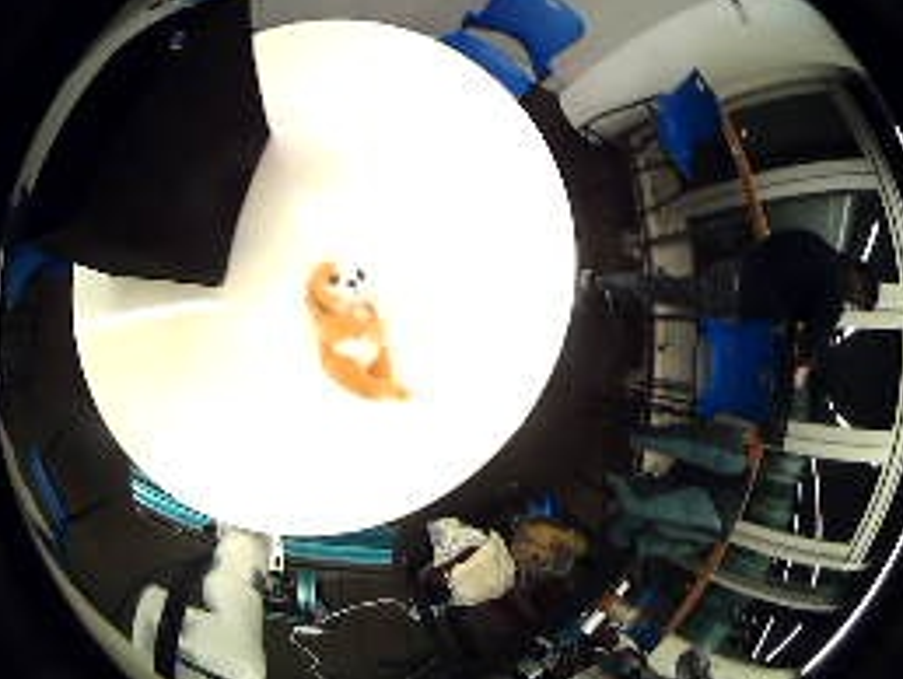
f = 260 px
open gripper how much for the plush animal at (355, 351)? [cm] No need to be exact. Number only.
9
What's the z-distance of the plush animal at (355, 351) from the camera? [cm] No need to be exact. Number only.
32
